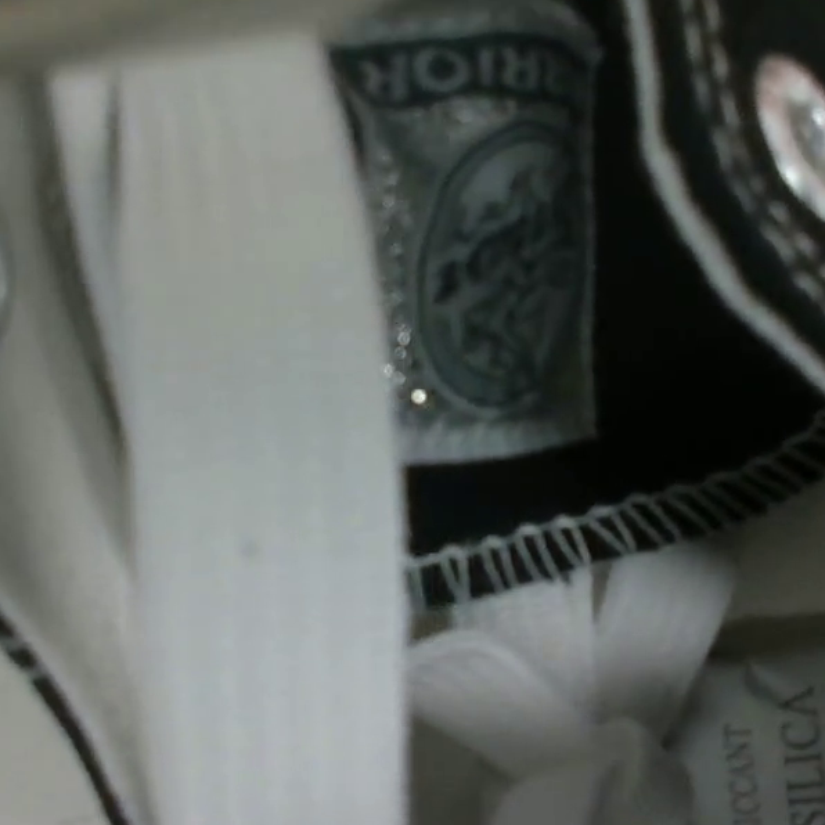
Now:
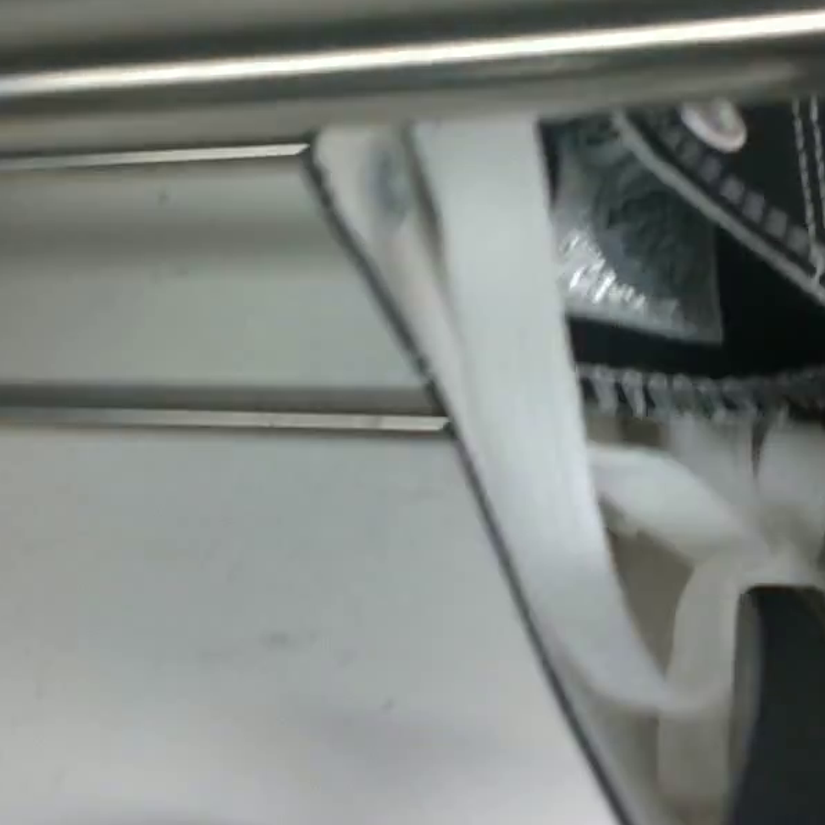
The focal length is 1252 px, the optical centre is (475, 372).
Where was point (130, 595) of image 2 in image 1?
[4, 776]
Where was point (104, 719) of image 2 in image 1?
out of view
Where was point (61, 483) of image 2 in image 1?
out of view
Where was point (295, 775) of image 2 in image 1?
out of view
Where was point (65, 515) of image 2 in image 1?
out of view
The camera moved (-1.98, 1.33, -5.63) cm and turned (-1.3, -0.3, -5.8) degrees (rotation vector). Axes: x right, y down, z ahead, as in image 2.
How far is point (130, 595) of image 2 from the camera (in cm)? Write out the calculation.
Same point in image 1: (4, 776)
Lens distortion: small
Without the rotation = (4, 776) rotated by (1.3, 0.3, 5.8) degrees = (-22, 695)
Disparity in x = -22 − 130 = -152 px
Pixels from centre = -22 − 475 = -497 px
Depth = (focal length × move right − pixels from centre × move ahead) / disparity = (1252 × (-1.98) − (-497) × (-5.63)) / (-152) = (-2478.96 − 2798.11) / (-152) = -5277.07 / (-152) = 34.7 cm
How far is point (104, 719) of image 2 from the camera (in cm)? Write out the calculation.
Same point in image 1: out of view, so can't triangulate
Estimated depth ≈ 34.4 cm
